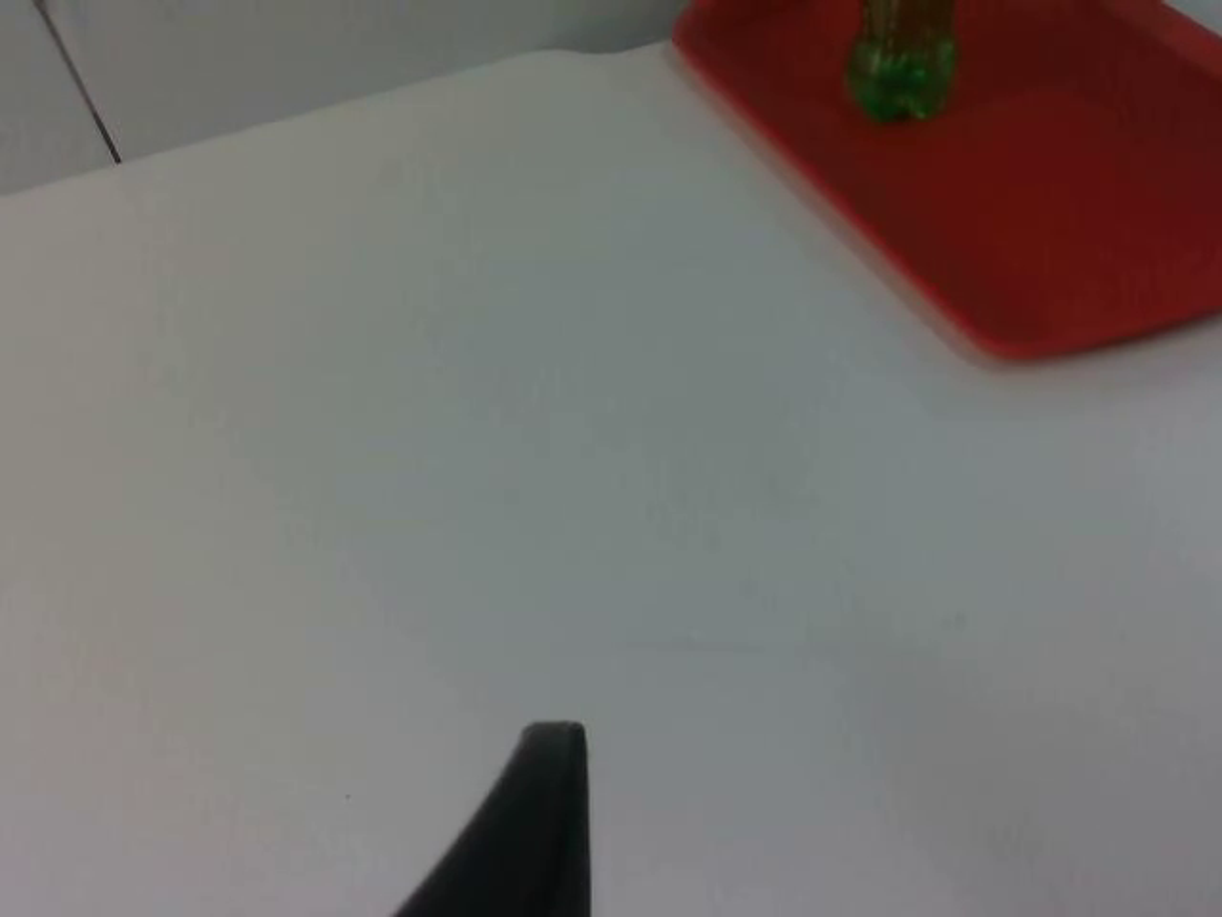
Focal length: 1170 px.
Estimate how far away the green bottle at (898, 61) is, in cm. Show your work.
True size ≈ 5.7 cm
Edge pixels: (848, 61), (955, 61)
Apparent size = 955 − 848 = 107 px
Distance = focal length × true size ÷ apparent size = 1170 × 5.7 ÷ 107 = 62.3 cm
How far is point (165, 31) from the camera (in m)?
0.66
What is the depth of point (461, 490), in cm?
51.5
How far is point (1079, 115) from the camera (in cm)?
64.4
